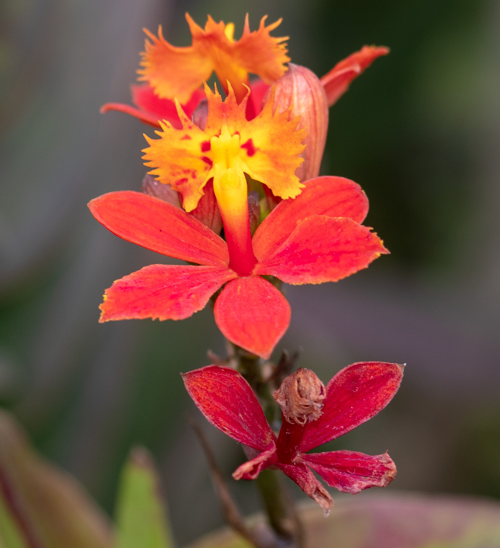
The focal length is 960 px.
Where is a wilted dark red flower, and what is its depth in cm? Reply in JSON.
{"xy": [304, 432], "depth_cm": 9.7}
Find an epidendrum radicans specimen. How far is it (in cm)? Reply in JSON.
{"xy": [249, 240], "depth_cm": 10.5}
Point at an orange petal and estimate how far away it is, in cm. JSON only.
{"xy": [213, 57], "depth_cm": 11.5}
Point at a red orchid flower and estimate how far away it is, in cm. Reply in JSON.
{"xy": [244, 294], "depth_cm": 9.9}
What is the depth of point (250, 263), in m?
0.104
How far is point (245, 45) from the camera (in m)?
0.111
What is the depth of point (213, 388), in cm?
9.3
